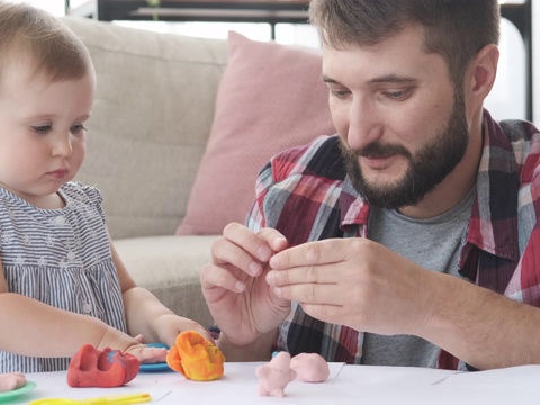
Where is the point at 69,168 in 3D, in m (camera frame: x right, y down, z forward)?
(-0.30, -0.05, 1.47)

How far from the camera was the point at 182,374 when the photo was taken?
1.05 m

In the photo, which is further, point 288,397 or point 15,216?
point 15,216

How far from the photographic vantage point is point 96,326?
131 cm

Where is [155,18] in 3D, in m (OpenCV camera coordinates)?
(-0.42, -0.68, 3.63)

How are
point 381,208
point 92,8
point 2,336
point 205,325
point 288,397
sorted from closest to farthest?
1. point 288,397
2. point 2,336
3. point 381,208
4. point 205,325
5. point 92,8

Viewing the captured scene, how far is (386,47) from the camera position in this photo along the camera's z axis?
1.41 metres

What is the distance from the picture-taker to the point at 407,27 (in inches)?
56.4

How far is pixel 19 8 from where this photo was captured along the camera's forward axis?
150 centimetres

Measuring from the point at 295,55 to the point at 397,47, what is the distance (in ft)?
4.69

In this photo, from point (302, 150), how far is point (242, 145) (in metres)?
1.02

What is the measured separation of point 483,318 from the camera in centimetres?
119

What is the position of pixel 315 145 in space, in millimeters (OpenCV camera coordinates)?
(78, -97, 1695)

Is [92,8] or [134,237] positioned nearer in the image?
[134,237]

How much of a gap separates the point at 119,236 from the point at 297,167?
1.18 meters

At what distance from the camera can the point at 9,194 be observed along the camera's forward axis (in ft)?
4.80

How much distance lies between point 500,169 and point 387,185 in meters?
0.19

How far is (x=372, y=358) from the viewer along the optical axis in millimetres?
1520

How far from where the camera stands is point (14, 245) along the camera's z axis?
56.0 inches

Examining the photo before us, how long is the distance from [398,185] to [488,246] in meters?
0.16

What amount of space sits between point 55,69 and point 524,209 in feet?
2.33

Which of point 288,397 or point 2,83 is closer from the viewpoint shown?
point 288,397

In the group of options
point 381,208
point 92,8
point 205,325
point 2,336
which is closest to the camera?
point 2,336
